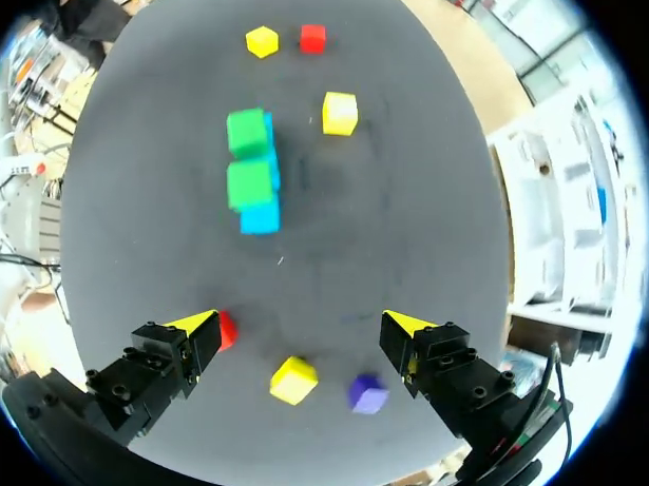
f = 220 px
Operator: Estimate how far the spot at pixel (203,230) lies from the spot at pixel (475,228) in the physical scene.
Robot: 0.323 m
Operator: Estimate how far the spot at pixel (199,344) lies from the spot at pixel (217,135) in the physical scene.
Robot: 0.207 m
Operator: Estimate how far the spot at pixel (403,102) lies from the spot at pixel (317,86) in the physical scene.
Robot: 0.114 m
